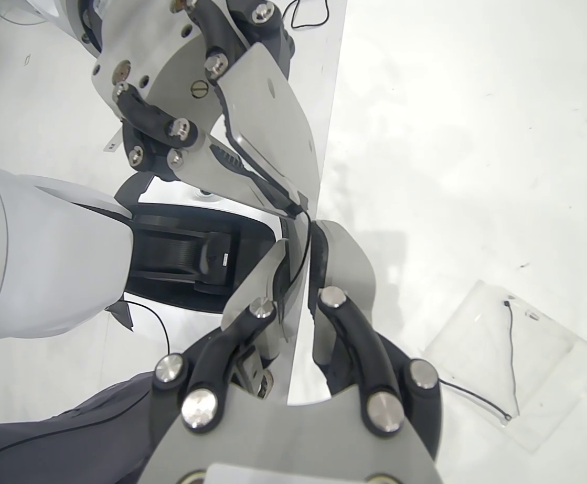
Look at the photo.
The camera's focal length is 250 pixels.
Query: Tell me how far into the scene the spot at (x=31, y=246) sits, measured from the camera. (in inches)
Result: 10.9 inches.
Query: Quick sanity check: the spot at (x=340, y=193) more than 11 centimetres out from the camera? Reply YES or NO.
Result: YES.
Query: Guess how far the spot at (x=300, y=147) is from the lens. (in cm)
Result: 8.8 centimetres.
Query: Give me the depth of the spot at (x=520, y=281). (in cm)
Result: 21.3 centimetres.
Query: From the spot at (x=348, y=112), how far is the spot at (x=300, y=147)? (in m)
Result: 0.227 metres.
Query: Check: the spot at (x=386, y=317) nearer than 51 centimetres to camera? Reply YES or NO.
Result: YES.
